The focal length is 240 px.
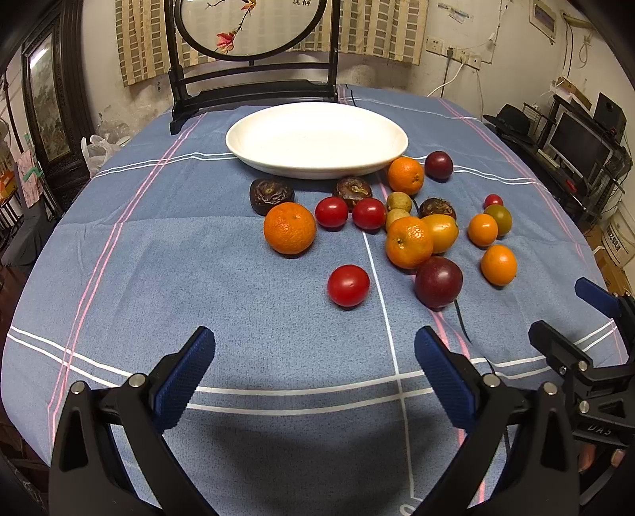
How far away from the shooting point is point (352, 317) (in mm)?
172

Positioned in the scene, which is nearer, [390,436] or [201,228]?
[390,436]

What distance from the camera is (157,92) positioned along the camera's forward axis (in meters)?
0.850

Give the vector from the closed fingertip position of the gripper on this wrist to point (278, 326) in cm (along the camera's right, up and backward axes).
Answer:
(-2.5, -1.1, -3.8)

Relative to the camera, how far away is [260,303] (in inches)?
7.03

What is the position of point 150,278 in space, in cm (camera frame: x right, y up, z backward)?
(-15.0, -1.6, -18.6)

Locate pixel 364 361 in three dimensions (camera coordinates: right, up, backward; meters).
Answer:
(0.034, -0.067, -0.152)

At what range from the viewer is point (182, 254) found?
0.672 feet

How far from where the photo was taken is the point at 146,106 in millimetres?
890

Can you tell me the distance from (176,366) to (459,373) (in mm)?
100

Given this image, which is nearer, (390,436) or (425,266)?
(390,436)

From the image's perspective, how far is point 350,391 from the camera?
0.139 meters

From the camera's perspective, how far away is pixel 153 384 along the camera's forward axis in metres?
0.062

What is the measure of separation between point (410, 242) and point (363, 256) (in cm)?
4.5

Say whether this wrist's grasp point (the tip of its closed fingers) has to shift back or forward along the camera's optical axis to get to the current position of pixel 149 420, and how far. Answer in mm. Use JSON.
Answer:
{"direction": "back", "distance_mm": 85}

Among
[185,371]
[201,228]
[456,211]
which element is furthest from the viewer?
[456,211]

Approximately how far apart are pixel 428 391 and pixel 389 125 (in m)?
0.363

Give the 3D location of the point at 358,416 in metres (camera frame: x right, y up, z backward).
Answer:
(0.028, -0.096, -0.128)

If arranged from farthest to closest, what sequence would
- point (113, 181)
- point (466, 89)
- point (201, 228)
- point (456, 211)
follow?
1. point (466, 89)
2. point (113, 181)
3. point (456, 211)
4. point (201, 228)

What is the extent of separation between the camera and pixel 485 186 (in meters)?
0.299

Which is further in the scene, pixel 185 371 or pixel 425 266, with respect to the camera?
pixel 425 266

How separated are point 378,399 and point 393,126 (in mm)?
363

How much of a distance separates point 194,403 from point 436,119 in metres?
0.677

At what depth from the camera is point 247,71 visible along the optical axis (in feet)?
1.245

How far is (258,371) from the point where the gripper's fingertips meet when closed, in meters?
0.055

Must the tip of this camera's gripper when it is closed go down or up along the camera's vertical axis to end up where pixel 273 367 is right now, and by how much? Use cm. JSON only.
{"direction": "down", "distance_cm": 3.5}

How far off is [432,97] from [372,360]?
2.758 ft
